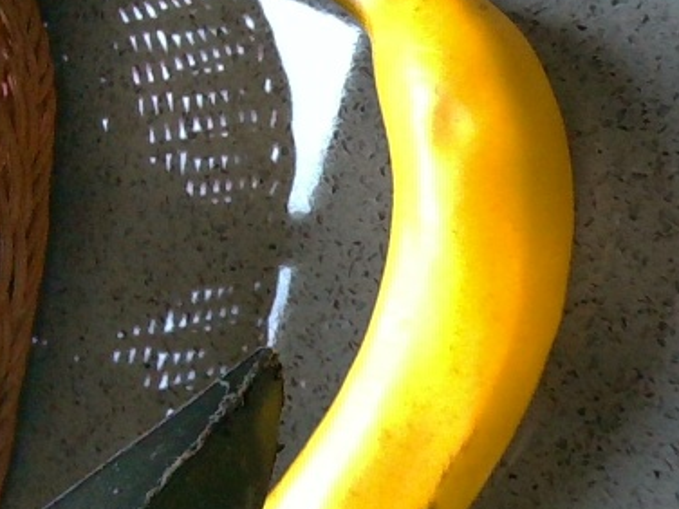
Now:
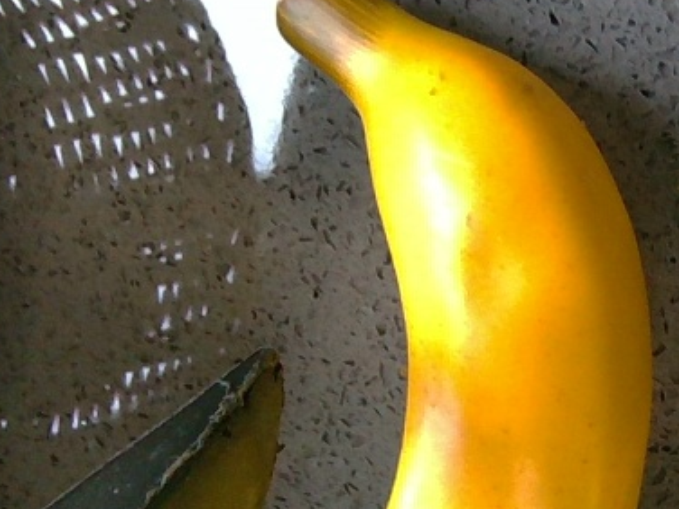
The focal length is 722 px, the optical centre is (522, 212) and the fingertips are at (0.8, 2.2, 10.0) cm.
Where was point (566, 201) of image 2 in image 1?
[503, 76]
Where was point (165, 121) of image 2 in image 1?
[223, 88]
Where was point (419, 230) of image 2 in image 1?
[403, 104]
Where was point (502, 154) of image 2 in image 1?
[460, 45]
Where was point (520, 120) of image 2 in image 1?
[475, 24]
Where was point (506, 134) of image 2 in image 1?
[464, 32]
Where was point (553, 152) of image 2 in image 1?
[496, 46]
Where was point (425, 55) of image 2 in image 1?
out of view
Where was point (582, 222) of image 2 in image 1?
[515, 97]
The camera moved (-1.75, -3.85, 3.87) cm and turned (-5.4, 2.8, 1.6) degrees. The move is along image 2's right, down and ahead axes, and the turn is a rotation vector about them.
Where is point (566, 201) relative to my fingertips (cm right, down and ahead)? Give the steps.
Match in image 1: (503, 76)
Lens distortion: small
With the camera's turn undone = (503, 76) rotated by (5.4, -2.8, -1.6) degrees = (462, 5)
Parallax in y = 5 − 201 = -196 px
Pixels from centre = 5 − 212 = -207 px
Depth = (focal length × move down − pixels from centre × move ahead) ÷ parallax = (722 × (-3.85) − (-207) × 3.87) ÷ (-196) = (-2779.7 − (-801.09)) ÷ (-196) = -1978.61 ÷ (-196) = 10.1 cm
Right of the camera = (x − centre x) × depth ÷ focal length = (566 − 522) × 10.1 ÷ 722 = 0.6 cm
Down from the camera = (y − centre y) × depth ÷ focal length = (201 − 212) × 10.1 ÷ 722 = -0.2 cm
Offset = (right, down, depth) − fingertips = (0.6, -0.2, 10.1) − (0.8, 2.2, 10.0) = (-0.2, -2.4, 0.1) cm
Between the fingers? no
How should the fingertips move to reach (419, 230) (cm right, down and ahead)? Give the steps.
Match in image 1: (403, 104)
Lens distortion: small
With the camera's turn undone = (403, 104) rotated by (5.4, -2.8, -1.6) degrees = (360, 36)
Parallax in y = 36 − 230 = -194 px
Pixels from centre = 36 − 212 = -176 px
Depth = (focal length × move down − pixels from centre × move ahead) ÷ parallax = (722 × (-3.85) − (-176) × 3.87) ÷ (-194) = (-2779.7 − (-681.12)) ÷ (-194) = -2098.58 ÷ (-194) = 10.8 cm
Right of the camera = (x − centre x) × depth ÷ focal length = (419 − 522) × 10.8 ÷ 722 = -1.5 cm
Down from the camera = (y − centre y) × depth ÷ focal length = (230 − 212) × 10.8 ÷ 722 = 0.3 cm
Offset = (right, down, depth) − fingertips = (-1.5, 0.3, 10.8) − (0.8, 2.2, 10.0) = (-2.3, -1.9, 0.8) cm
Between the fingers? no
